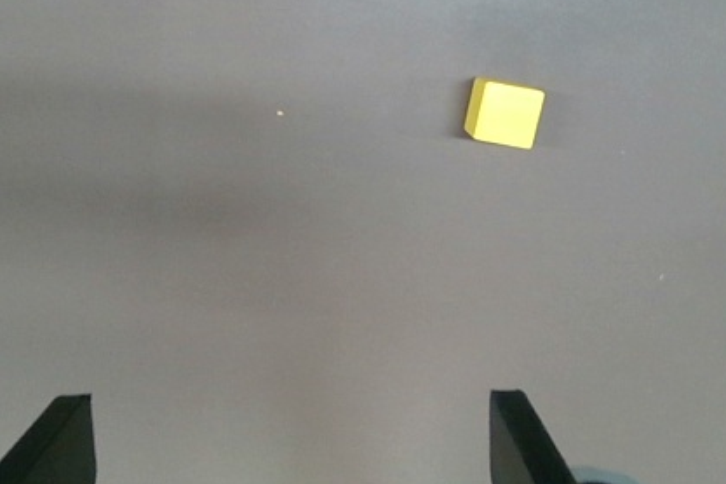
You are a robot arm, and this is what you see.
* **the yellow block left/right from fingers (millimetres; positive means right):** +152
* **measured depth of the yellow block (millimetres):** 557
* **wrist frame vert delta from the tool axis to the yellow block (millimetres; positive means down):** -53
